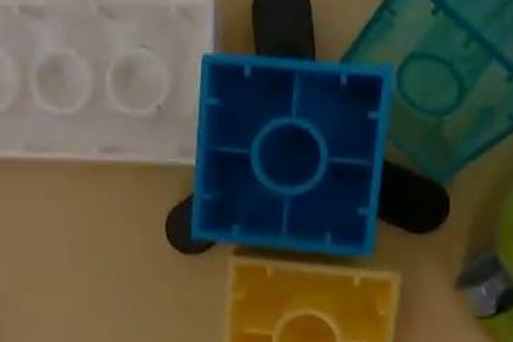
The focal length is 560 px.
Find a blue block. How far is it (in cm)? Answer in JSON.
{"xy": [291, 131], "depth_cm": 9.7}
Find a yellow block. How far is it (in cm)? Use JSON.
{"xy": [309, 327], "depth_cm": 11.2}
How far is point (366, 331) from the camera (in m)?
0.11
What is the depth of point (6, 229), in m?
0.13
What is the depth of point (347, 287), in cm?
10.9
